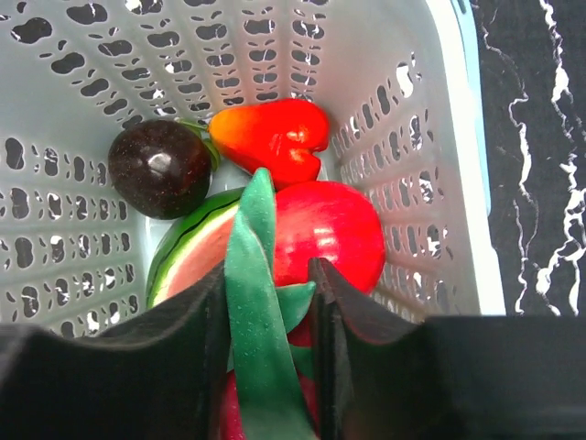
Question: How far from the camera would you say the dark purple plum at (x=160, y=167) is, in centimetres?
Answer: I'd say 21.5 centimetres.

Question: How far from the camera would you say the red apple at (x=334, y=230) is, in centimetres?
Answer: I'd say 18.2 centimetres.

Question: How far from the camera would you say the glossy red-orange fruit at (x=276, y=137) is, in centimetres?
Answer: I'd say 21.8 centimetres.

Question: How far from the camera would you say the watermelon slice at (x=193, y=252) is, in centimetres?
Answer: I'd say 21.4 centimetres.

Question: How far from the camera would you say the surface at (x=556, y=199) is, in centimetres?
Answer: I'd say 29.1 centimetres.

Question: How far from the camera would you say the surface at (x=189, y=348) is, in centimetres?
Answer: I'd say 7.3 centimetres.

